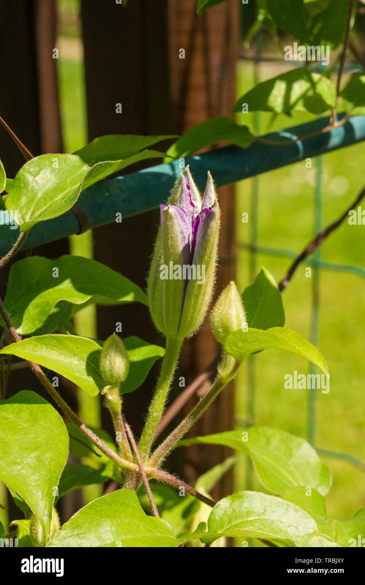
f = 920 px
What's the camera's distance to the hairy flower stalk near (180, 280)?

It's roughly 30 cm from the lens.

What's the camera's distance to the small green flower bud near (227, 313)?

It's roughly 31 cm from the lens.

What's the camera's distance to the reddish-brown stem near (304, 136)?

It's roughly 40 cm from the lens.

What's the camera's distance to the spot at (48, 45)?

It's roughly 45 cm from the lens.

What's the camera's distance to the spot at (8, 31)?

It's roughly 43 cm from the lens.

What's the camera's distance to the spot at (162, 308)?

It's roughly 31 cm from the lens.

